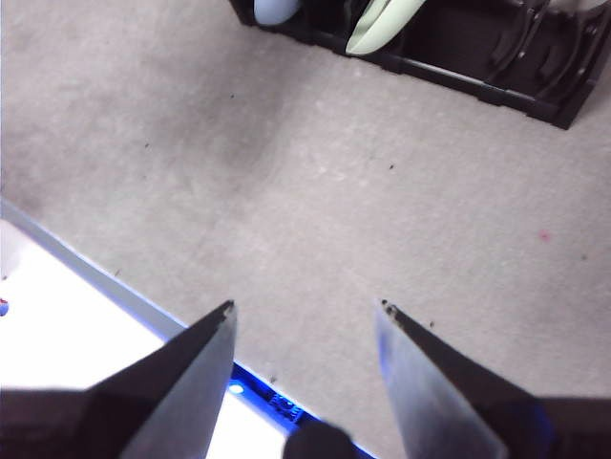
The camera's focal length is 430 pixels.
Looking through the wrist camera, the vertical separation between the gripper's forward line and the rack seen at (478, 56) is 8 cm up.
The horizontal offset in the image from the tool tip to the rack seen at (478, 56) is 18 cm right.
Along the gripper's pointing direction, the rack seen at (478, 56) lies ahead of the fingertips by 38 cm.
